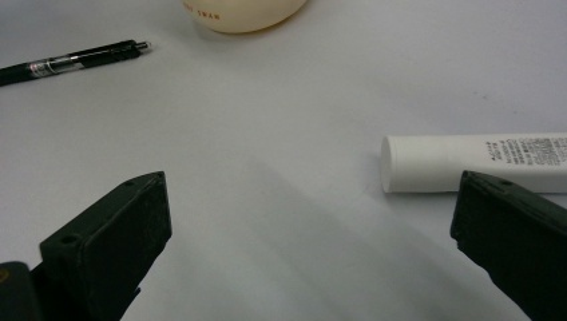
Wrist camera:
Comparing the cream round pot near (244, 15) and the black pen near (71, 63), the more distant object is the black pen.
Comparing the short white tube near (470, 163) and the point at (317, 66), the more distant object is the point at (317, 66).
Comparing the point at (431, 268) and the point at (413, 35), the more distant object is the point at (413, 35).
